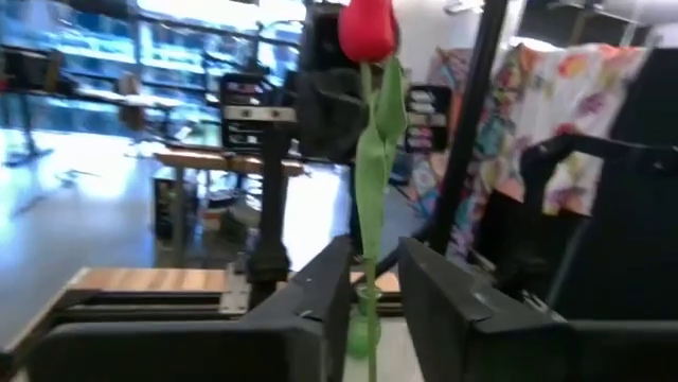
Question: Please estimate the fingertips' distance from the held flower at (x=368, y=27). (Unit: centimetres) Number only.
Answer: 13.5

